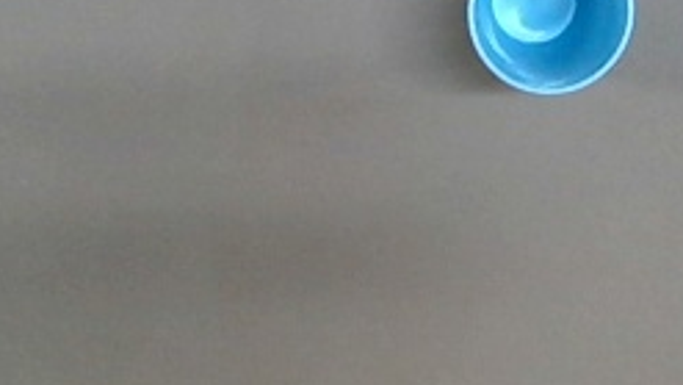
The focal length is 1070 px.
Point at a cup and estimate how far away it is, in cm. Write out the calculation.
Position in the image: (551, 1)
Edge pixels: (468, 11), (634, 11)
Size in the image = 634 - 468 = 166 px
Real size ≈ 8.9 cm
Depth = focal length × real size / size in the image = 1070 × 8.9 / 166 = 57.4 cm
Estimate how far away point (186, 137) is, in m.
0.621
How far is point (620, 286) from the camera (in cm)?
63.6
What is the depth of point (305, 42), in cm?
61.4
